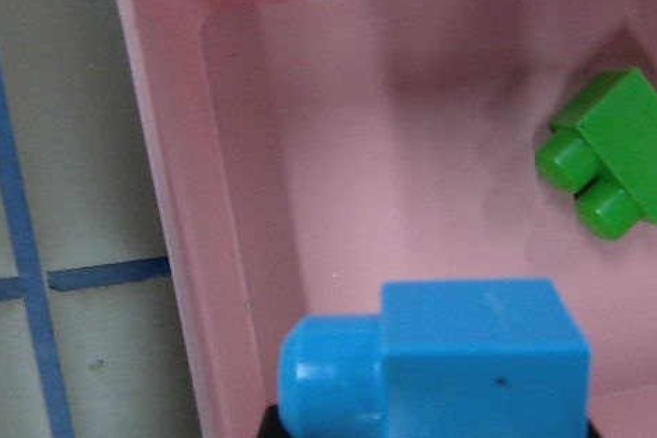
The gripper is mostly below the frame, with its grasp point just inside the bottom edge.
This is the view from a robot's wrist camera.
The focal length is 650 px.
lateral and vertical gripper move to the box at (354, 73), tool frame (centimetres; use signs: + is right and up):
(-2.6, 9.9)
